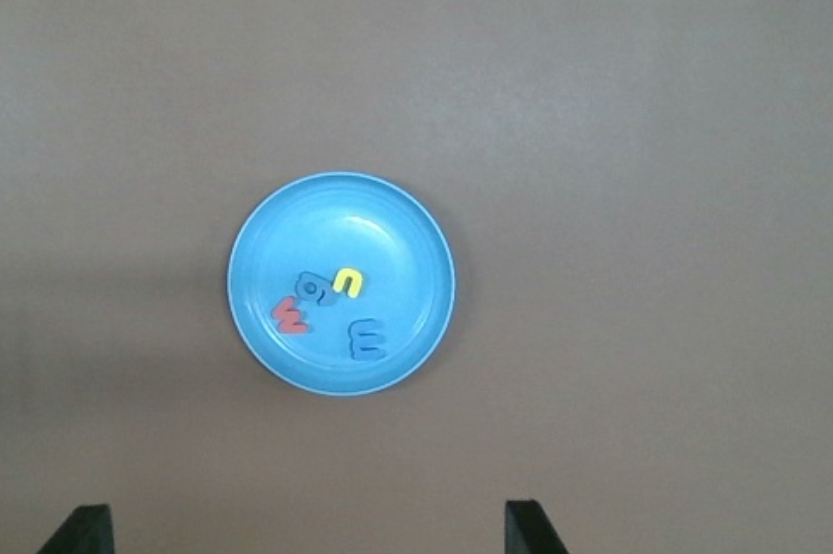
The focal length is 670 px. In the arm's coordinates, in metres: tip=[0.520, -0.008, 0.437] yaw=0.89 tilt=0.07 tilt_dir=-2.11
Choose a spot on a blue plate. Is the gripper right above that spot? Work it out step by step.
Blue plate: at (419, 238)
Spot straight below the gripper: (373, 274)
Gap right in the picture ~ 0.040 m
Gap up in the picture ~ 0.033 m
Picture right, in the arm's axes = (cos(yaw), sin(yaw)) = (cos(0.89), sin(0.89)) = (0.629, 0.777)
Picture up, in the arm's axes = (-sin(yaw), cos(yaw)) = (-0.777, 0.629)
Move = gap right * picture right + gap up * picture up = 0.040 * (0.629, 0.777) + 0.033 * (-0.777, 0.629) = (0.000, 0.052) m
Goal = tip + move = (0.520, -0.008) + (0.000, 0.052) = (0.520, 0.044) m
Distance to move = sqrt(0.000**2 + 0.052**2) = 0.052 m
Lined up (within 0.02 m)? 0.052 >= 0.02, so no
